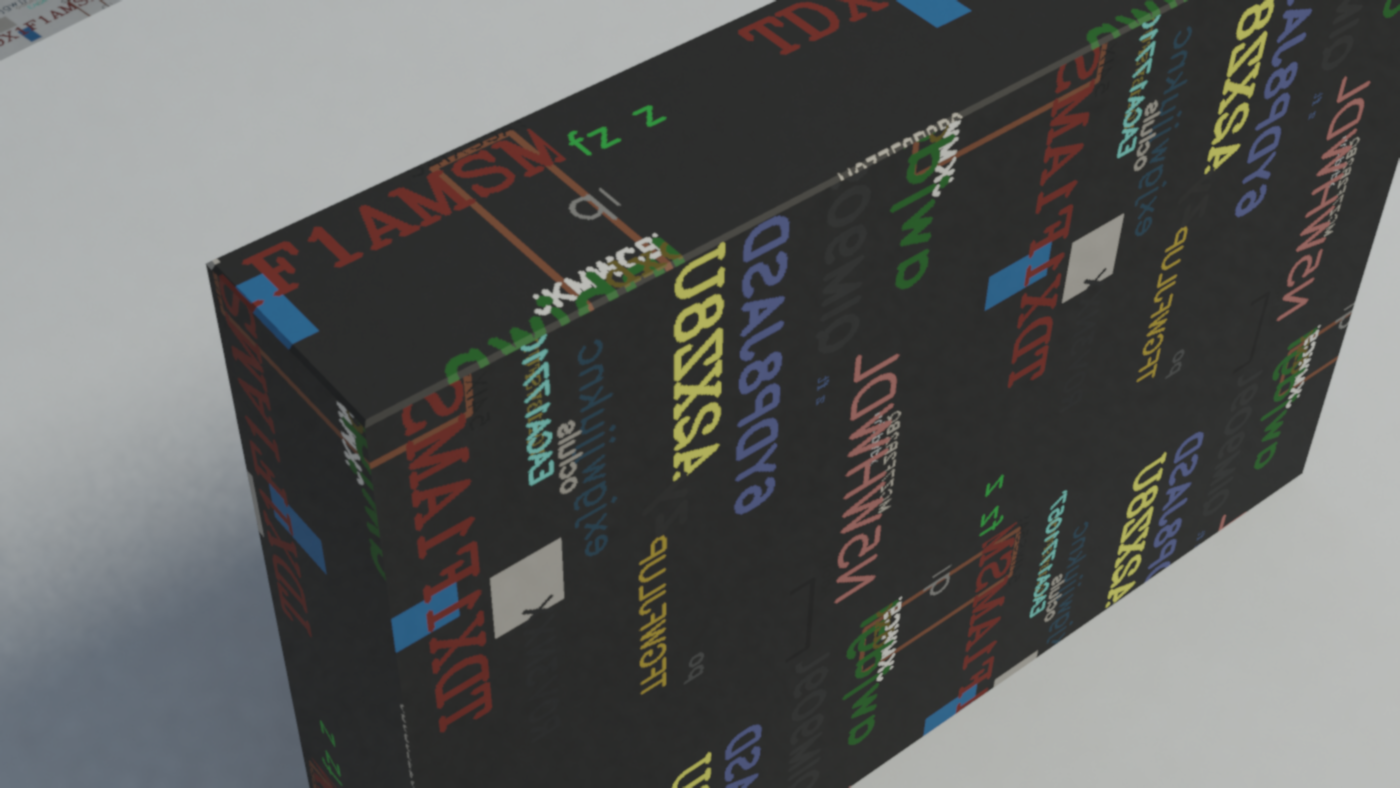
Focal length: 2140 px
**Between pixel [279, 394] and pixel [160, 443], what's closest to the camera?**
pixel [279, 394]

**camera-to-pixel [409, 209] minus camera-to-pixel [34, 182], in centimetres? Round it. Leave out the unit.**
-32

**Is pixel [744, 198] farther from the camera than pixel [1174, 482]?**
nope

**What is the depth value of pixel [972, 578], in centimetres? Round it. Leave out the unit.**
50

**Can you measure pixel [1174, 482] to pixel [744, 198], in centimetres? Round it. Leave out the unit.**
21

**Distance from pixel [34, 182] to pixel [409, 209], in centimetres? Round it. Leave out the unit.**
36

